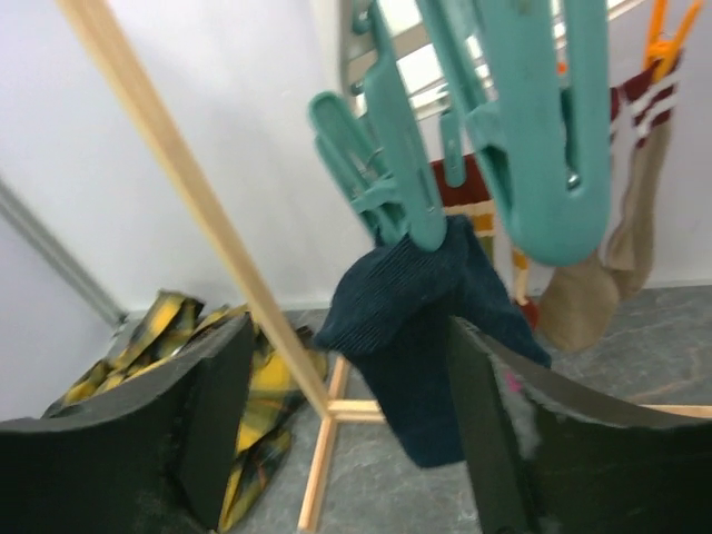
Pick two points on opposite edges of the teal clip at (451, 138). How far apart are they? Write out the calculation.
True size: about 6.1 cm
Opposite edges: (448, 109), (456, 186)
Apparent size = sqrt((456 - 448)^2 + (186 - 109)^2) = 77 px
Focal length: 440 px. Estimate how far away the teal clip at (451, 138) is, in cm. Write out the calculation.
Depth = focal length * true size / apparent size = 440 * 6.1 / 77 = 34.9 cm
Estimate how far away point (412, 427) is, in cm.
19.2
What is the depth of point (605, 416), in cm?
6.7
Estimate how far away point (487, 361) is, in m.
0.10
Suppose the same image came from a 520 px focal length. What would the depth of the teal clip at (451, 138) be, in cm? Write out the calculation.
Depth = focal length * true size / apparent size = 520 * 6.1 / 77 = 41.2 cm
